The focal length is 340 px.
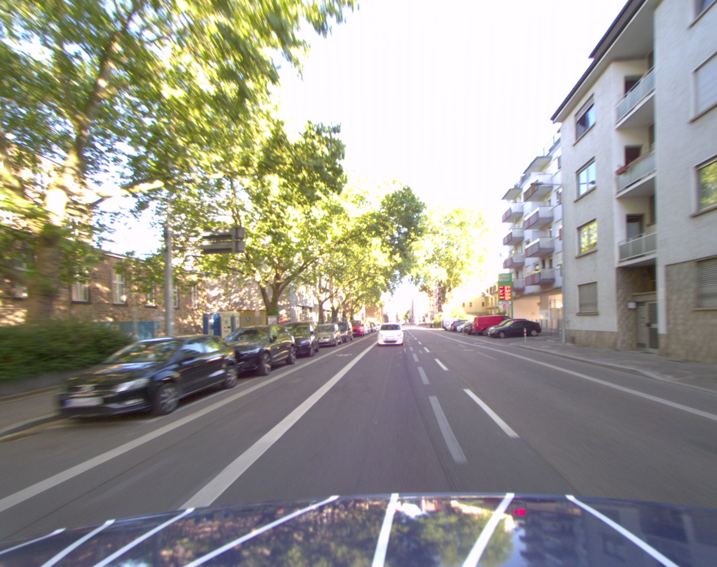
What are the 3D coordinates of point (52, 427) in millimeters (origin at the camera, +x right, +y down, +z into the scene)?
(-4701, 2272, 5625)

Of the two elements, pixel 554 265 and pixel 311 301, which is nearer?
pixel 554 265

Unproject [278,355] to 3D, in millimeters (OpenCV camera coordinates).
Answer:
(-2774, 2583, 12206)

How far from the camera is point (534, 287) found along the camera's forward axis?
34.1 meters

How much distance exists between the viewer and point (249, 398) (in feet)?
26.8

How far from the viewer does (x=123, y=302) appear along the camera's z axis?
32.2 m

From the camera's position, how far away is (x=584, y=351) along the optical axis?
45.5 ft

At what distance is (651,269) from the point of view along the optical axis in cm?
1261

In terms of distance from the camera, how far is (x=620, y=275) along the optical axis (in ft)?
42.8

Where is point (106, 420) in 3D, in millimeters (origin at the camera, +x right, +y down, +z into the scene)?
(-3989, 2209, 5699)

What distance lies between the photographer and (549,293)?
31.1m

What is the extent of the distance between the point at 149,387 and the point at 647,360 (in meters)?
14.7

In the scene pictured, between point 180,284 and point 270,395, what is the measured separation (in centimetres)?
2359

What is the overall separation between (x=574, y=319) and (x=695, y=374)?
8.42 metres

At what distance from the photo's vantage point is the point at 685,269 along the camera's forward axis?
974cm

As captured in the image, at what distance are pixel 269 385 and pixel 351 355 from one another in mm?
7263

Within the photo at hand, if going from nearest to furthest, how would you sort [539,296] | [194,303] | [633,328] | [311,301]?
[633,328]
[539,296]
[194,303]
[311,301]

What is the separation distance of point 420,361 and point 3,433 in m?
11.0

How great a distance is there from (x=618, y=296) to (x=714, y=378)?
19.4ft

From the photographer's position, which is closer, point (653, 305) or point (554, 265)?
point (653, 305)

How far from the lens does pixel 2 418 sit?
22.8 feet

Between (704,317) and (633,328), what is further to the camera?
(633,328)

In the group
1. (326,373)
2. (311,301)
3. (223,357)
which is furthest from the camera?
(311,301)
